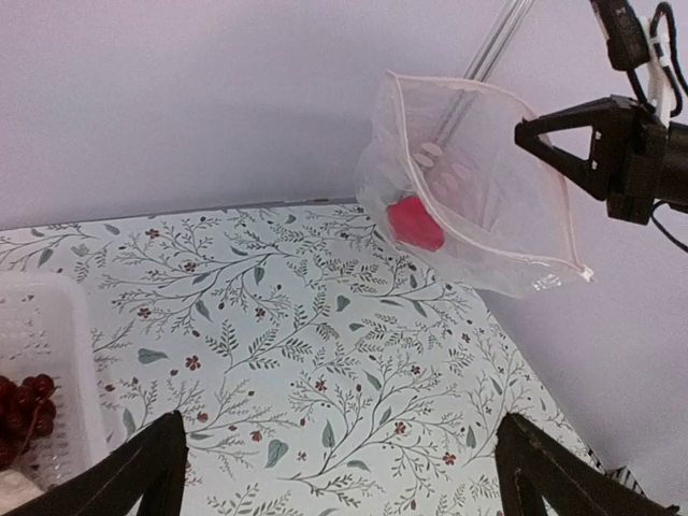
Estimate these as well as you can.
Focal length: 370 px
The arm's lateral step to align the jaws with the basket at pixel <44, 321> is thirty-two centimetres to the left.
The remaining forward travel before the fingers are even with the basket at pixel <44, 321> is eighteen centimetres.
